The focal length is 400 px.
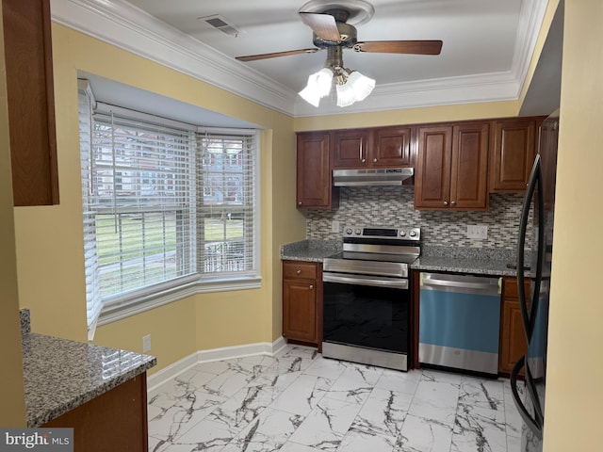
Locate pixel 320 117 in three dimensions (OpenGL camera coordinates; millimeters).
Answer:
(187, 1055, -3830)

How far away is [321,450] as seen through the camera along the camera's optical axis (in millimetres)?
2242

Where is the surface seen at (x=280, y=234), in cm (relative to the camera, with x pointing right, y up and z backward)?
(-20, -8, -375)

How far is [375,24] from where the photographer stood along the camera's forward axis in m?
2.24

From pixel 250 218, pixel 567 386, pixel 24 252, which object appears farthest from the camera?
pixel 250 218

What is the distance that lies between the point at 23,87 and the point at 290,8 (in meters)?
1.47

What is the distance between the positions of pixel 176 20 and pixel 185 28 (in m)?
0.12

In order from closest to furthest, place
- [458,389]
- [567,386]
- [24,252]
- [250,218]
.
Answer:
1. [567,386]
2. [24,252]
3. [458,389]
4. [250,218]

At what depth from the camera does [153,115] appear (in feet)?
9.65

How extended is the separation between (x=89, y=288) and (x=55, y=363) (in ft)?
3.15

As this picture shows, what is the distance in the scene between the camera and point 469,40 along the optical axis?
2.49 meters

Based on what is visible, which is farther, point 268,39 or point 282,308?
point 282,308

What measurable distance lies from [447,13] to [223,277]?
2.61m

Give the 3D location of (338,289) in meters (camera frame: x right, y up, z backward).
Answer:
(0.33, -0.57, -3.51)

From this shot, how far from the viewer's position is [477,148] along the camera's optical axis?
331 cm

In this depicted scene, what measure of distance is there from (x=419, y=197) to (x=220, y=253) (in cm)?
184

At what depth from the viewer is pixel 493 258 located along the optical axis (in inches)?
139

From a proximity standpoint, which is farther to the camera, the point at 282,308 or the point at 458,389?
the point at 282,308

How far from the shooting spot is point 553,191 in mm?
1268

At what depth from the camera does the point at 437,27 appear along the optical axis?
230 cm

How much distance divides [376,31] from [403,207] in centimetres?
187

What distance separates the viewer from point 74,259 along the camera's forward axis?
1.92 metres

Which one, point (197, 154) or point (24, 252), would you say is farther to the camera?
point (197, 154)
